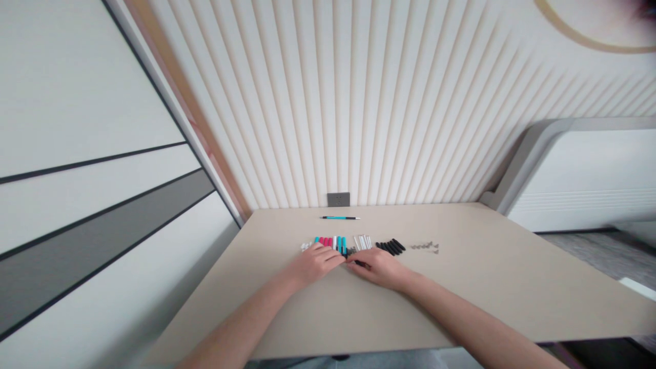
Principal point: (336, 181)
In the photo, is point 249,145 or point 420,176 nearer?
point 249,145

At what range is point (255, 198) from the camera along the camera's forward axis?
2.060 ft

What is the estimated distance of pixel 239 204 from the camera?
63.2 cm

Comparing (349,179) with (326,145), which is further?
(349,179)

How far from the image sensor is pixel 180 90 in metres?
0.387

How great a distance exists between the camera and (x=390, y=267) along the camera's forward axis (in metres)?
0.327

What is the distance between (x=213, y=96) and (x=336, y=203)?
55.4cm

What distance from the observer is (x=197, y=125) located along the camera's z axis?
441mm

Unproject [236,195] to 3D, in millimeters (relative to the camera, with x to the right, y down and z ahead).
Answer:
(-380, 68, 616)

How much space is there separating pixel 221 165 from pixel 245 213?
0.287 m

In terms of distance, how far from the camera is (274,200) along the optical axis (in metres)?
0.634

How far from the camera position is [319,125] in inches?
18.29

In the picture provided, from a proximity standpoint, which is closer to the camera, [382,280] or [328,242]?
[382,280]

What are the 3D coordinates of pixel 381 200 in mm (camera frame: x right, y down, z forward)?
(183, 104, 664)

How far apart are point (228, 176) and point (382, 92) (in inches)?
22.90

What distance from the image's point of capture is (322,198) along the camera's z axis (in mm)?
641

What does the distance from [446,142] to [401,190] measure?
0.260 m

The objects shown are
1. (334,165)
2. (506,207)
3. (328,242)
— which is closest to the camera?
(328,242)

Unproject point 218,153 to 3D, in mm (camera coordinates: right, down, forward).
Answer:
(-362, -116, 499)

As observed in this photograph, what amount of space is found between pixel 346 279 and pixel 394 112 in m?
0.570

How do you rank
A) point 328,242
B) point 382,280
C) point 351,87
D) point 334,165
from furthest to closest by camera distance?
point 334,165 → point 328,242 → point 351,87 → point 382,280

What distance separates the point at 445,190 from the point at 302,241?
1.957ft

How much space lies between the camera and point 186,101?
1.313 ft
